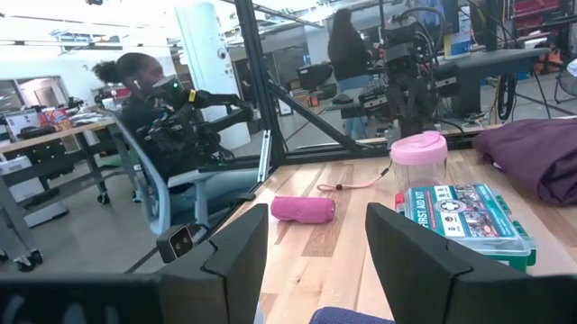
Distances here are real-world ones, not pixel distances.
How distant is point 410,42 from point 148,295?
619mm

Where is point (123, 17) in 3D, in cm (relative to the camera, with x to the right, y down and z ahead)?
(-260.3, -230.8, 456.0)

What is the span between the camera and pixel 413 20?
552 mm

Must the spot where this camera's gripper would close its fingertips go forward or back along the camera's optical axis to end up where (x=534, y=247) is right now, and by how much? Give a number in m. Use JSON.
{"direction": "forward", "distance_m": 0.182}

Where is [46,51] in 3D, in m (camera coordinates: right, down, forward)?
(-3.541, -1.636, 4.219)

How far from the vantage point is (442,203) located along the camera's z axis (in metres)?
0.376

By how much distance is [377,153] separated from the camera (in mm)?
747

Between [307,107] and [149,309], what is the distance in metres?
0.811

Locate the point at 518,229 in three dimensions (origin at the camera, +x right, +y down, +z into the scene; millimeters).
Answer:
(248, 71, 312)

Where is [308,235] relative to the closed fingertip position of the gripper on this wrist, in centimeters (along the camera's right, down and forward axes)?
(2.1, 9.5, 35.5)

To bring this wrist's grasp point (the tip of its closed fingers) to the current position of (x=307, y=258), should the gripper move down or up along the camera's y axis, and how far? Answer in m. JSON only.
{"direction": "down", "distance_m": 0.114}

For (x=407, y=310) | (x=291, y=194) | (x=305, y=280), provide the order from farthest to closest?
(x=291, y=194)
(x=305, y=280)
(x=407, y=310)

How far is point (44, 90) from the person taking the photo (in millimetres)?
4125

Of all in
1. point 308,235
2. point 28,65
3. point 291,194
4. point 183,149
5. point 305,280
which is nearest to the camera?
point 305,280

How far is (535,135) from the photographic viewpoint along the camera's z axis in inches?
19.05

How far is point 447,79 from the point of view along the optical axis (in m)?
0.550

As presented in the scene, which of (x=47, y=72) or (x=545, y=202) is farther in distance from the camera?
(x=47, y=72)

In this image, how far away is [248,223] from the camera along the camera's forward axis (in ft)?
0.281

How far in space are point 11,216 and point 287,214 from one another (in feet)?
9.427

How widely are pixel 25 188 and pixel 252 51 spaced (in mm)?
3529

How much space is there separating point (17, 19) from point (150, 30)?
165.7cm

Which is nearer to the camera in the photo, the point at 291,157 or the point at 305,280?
the point at 305,280

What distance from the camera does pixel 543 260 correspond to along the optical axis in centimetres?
31.6

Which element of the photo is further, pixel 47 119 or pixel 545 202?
pixel 47 119

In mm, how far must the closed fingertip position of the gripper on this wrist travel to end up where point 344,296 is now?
261

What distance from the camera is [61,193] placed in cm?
327.9

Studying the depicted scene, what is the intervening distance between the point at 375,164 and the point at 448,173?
0.169 metres
